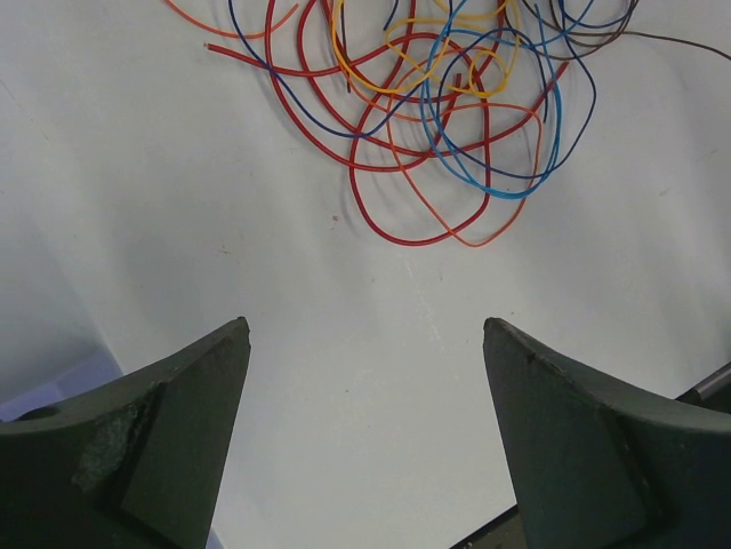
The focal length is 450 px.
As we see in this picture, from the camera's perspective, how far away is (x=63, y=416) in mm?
73

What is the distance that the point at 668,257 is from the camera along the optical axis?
0.359 metres

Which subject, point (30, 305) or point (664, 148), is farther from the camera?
point (664, 148)

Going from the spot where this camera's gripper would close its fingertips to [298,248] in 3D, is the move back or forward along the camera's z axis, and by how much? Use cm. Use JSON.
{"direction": "forward", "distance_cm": 12.8}

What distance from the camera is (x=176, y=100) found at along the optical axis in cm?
25.4

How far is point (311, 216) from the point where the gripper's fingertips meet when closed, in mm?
145

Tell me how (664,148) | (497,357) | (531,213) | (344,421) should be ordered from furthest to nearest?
(664,148) > (531,213) > (344,421) > (497,357)

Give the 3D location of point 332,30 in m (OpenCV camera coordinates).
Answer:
(-0.022, -0.151, 0.270)

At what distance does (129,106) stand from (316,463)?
242 millimetres

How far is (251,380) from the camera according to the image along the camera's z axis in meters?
0.274

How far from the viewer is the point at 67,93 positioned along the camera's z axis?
0.784 ft

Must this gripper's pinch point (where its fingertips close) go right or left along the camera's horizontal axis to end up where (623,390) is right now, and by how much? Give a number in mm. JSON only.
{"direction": "right", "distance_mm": 52}

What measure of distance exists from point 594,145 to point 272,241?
0.249m

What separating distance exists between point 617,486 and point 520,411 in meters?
0.045

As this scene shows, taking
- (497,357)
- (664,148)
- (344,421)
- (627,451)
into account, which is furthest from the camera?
(664,148)

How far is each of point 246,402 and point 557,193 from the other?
261 millimetres

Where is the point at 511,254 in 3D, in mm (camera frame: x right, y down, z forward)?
(101, -17, 319)

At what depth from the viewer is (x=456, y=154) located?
11.94 inches

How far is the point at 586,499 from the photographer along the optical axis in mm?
80

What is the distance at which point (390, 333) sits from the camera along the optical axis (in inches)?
11.70

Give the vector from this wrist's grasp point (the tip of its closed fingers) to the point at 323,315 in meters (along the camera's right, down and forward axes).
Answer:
(-0.027, 0.006, 0.135)

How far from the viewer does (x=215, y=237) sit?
0.264 m

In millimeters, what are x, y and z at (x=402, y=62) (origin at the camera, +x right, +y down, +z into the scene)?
(21, -139, 287)

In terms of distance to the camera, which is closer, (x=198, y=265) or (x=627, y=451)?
(x=627, y=451)

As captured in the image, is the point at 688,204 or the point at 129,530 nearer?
the point at 129,530

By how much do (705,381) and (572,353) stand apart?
0.463 feet

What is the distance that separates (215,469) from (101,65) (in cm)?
23.4
